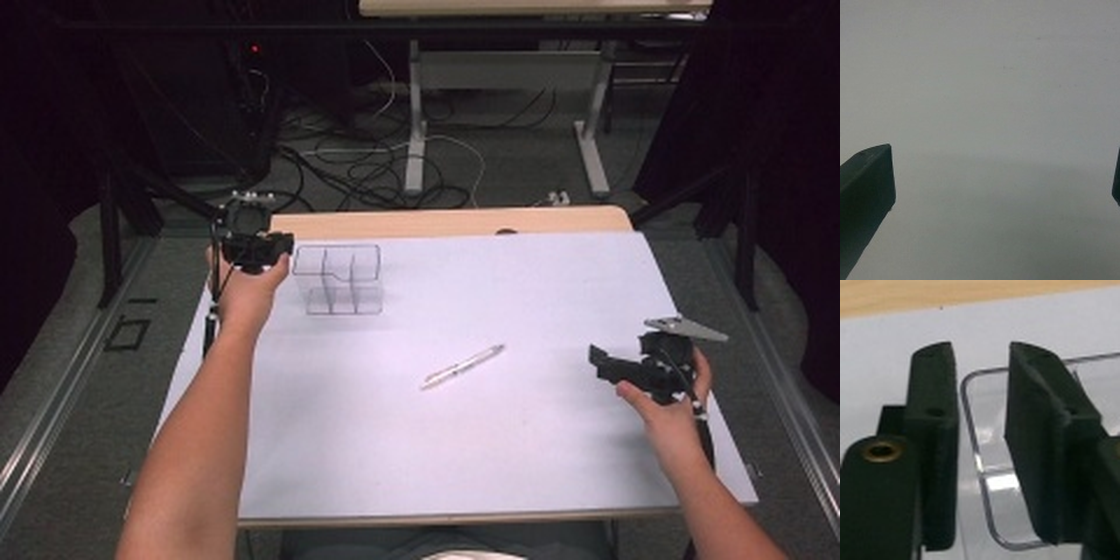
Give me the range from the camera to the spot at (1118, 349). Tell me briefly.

Estimated at 30 cm.

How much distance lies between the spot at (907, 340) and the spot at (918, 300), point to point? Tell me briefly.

6 cm

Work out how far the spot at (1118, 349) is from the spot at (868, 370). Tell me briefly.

approx 16 cm

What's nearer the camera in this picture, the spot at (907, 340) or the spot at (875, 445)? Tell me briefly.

Going with the spot at (875, 445).

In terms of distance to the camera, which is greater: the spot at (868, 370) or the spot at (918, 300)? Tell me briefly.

The spot at (918, 300).

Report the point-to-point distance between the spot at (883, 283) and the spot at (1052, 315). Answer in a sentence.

That's roughly 13 cm.

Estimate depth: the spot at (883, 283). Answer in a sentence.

The spot at (883, 283) sits about 33 cm away.

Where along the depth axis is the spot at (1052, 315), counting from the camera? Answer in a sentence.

Its depth is about 31 cm.

